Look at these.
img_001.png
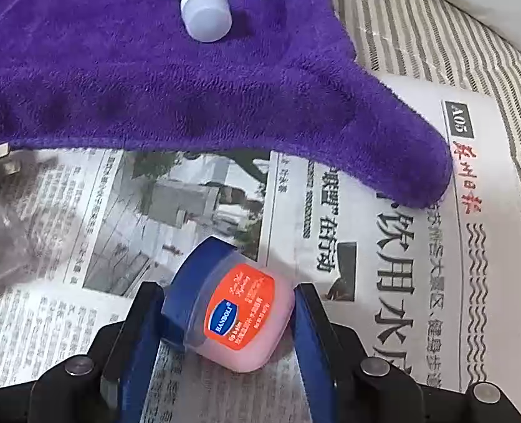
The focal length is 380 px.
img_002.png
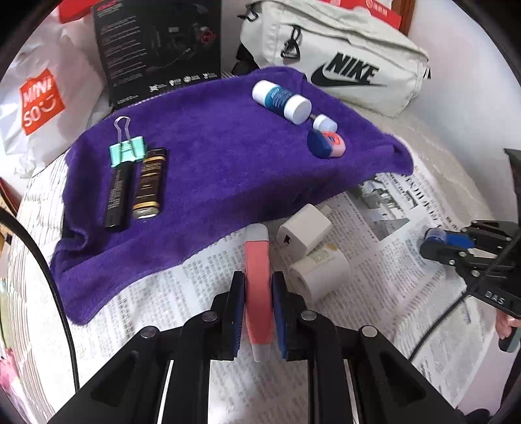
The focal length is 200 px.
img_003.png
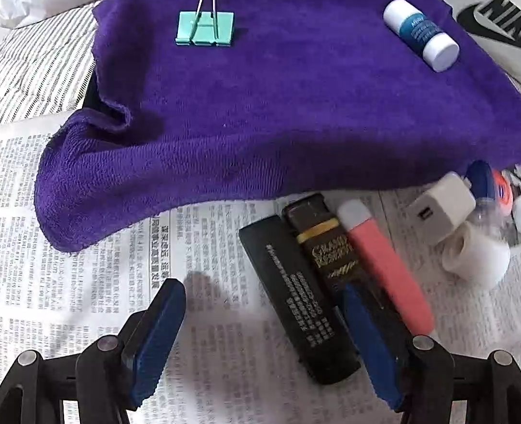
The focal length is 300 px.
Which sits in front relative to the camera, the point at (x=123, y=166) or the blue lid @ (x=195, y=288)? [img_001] blue lid @ (x=195, y=288)
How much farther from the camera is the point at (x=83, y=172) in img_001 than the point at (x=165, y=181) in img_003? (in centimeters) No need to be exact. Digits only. 2
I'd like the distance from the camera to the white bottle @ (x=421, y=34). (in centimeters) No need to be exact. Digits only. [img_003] 20
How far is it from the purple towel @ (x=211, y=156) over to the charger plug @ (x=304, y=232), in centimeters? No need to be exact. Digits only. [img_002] 12
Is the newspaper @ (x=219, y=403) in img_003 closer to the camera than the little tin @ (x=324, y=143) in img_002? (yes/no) Yes
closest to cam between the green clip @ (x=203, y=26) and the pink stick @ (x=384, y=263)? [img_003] pink stick
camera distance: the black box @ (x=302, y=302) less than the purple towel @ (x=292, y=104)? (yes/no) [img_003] Yes
